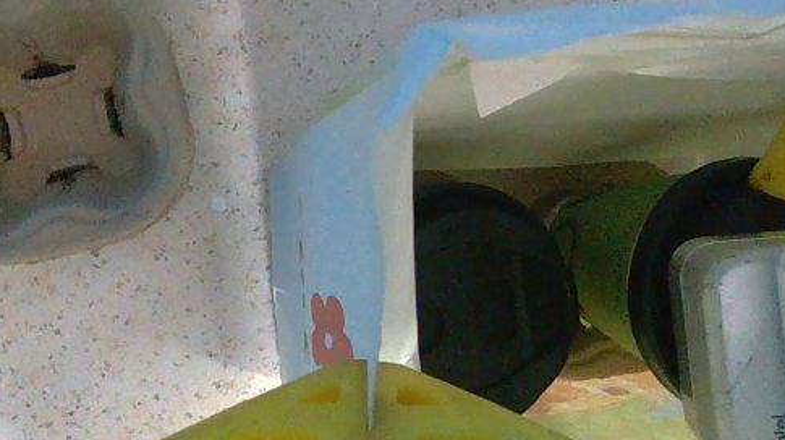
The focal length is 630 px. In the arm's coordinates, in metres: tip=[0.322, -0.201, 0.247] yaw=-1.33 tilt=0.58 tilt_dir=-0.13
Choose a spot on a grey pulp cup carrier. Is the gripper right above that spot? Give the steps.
Grey pulp cup carrier: at (4, 105)
Going straight down, the gripper lands at: (264, 263)
Error right in the picture: about -0.112 m
Error up in the picture: about 0.071 m
Picture right, in the arm's axes = (cos(yaw), sin(yaw)) = (cos(-1.33), sin(-1.33)) = (0.238, -0.971)
Picture up, in the arm's axes = (-sin(yaw), cos(yaw)) = (0.971, 0.238)
Move = error right * picture right + error up * picture up = -0.112 * (0.238, -0.971) + 0.071 * (0.971, 0.238) = (0.042, 0.126) m
New position = tip + move = (0.322, -0.201) + (0.042, 0.126) = (0.364, -0.075) m
Distance to move = sqrt(0.042^2 + 0.126^2) = 0.133 m
Lined up (within 0.02 m)? 0.133 >= 0.02, so no
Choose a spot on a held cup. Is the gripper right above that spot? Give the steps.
Held cup: at (656, 266)
Going straight down, the gripper lands at: (264, 263)
Error right in the picture: about 0.113 m
Error up in the picture: about 0.009 m
Picture right, in the arm's axes = (cos(yaw), sin(yaw)) = (cos(-1.33), sin(-1.33)) = (0.238, -0.971)
Picture up, in the arm's axes = (-sin(yaw), cos(yaw)) = (0.971, 0.238)
Move = error right * picture right + error up * picture up = 0.113 * (0.238, -0.971) + 0.009 * (0.971, 0.238) = (0.036, -0.108) m
New position = tip + move = (0.322, -0.201) + (0.036, -0.108) = (0.358, -0.309) m
Distance to move = sqrt(0.036^2 + (-0.108)^2) = 0.114 m
Lined up (within 0.02 m)? 0.114 >= 0.02, so no
